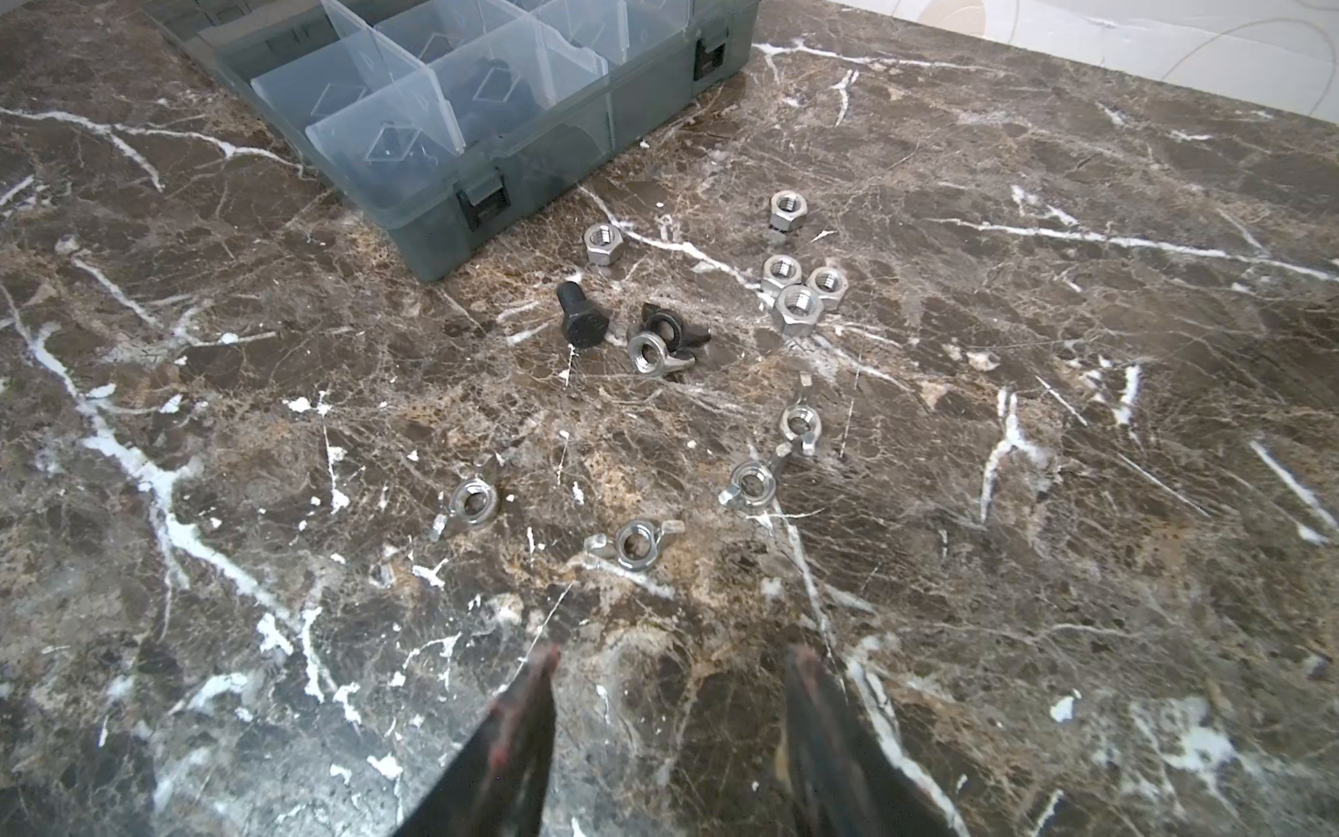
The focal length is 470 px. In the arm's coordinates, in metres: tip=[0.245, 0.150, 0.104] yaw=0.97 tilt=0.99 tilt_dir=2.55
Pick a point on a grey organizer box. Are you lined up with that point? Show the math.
Grey organizer box: at (453, 109)
Spot straight below the gripper: (669, 693)
Offset right in the image ~ -0.130 m
Offset up in the image ~ 0.278 m
Image right, in the arm's axes = (cos(yaw), sin(yaw)) = (cos(0.97), sin(0.97)) = (0.565, 0.825)
Image up, in the arm's axes = (-sin(yaw), cos(yaw)) = (-0.825, 0.565)
Move = offset right * image right + offset up * image up = -0.130 * (0.565, 0.825) + 0.278 * (-0.825, 0.565) = (-0.303, 0.050) m
New position = tip + move = (0.245, 0.150) + (-0.303, 0.050) = (-0.058, 0.200) m
Distance to move = sqrt((-0.303)**2 + 0.050**2) = 0.307 m
Lined up (within 0.02 m)? 0.307 >= 0.02, so no
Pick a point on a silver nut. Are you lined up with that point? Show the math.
Silver nut: at (607, 245)
Spot straight below the gripper: (669, 693)
Offset right in the image ~ -0.038 m
Offset up in the image ~ 0.207 m
Image right, in the arm's axes = (cos(yaw), sin(yaw)) = (cos(0.97), sin(0.97)) = (0.565, 0.825)
Image up, in the arm's axes = (-sin(yaw), cos(yaw)) = (-0.825, 0.565)
Move = offset right * image right + offset up * image up = -0.038 * (0.565, 0.825) + 0.207 * (-0.825, 0.565) = (-0.192, 0.086) m
New position = tip + move = (0.245, 0.150) + (-0.192, 0.086) = (0.053, 0.236) m
Distance to move = sqrt((-0.192)**2 + 0.086**2) = 0.210 m
Lined up (within 0.02 m)? 0.210 >= 0.02, so no
